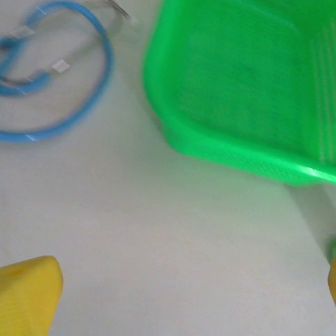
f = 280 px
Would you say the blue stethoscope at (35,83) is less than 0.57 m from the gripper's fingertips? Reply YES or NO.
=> YES.
